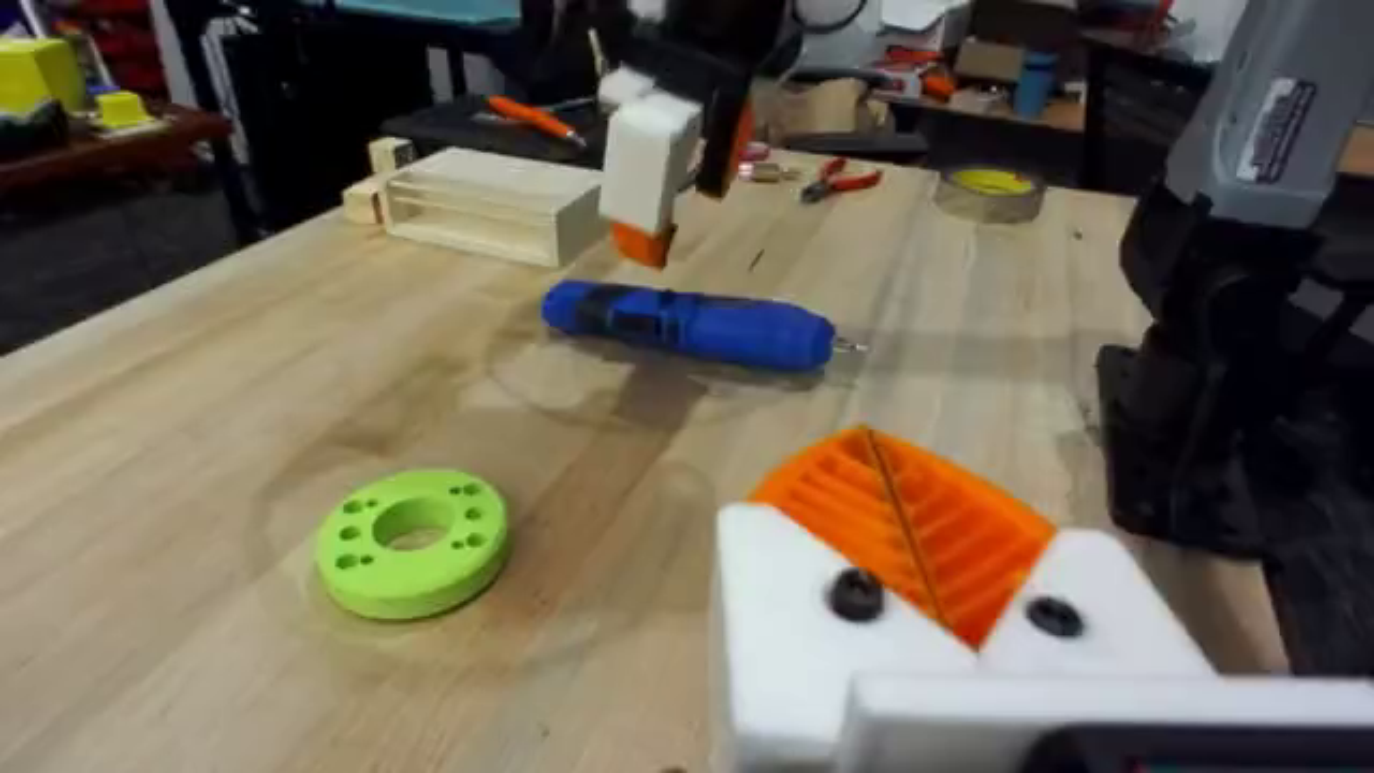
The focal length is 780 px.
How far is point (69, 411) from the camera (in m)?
0.480
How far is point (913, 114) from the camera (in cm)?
193.6
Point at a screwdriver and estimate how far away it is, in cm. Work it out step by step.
Position in the image: (692, 323)
Edge pixels: (541, 310), (833, 342)
Size in pixels = √((833 - 541)² + (342 - 310)²) = 294 px
Actual size ≈ 20.6 cm
Distance from the camera = focal length × actual size / size in pixels = 780 × 20.6 / 294 = 54.7 cm
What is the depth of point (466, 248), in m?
0.695
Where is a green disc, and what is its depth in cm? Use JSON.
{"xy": [413, 540], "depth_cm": 38.9}
